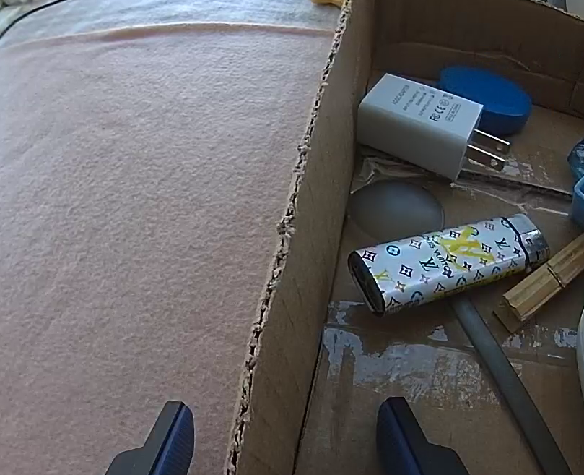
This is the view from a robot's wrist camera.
[INFO] deeper object, the spot at pixel (x=375, y=367) vs the spot at pixel (x=520, y=137): spot at pixel (x=520, y=137)
[INFO] deeper object, the spot at pixel (x=355, y=2) vs the spot at pixel (x=236, y=83): spot at pixel (x=236, y=83)
[INFO] deeper object, the spot at pixel (x=82, y=89) vs the spot at pixel (x=578, y=32): spot at pixel (x=82, y=89)
[INFO] the spot at pixel (x=214, y=85) observed depth (inches): 9.4
